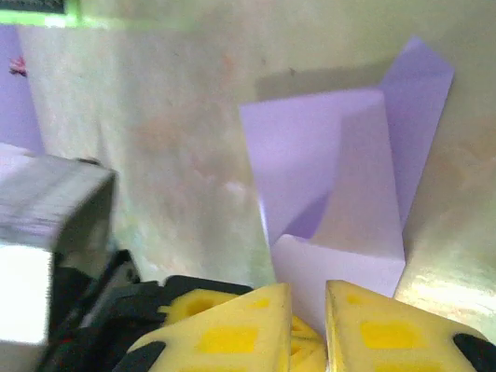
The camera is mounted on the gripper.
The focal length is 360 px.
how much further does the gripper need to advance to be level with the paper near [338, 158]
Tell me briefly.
Around 42 mm to go.

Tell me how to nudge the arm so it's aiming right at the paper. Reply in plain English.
Needs 11 mm to the right and 20 mm up to point at the paper.

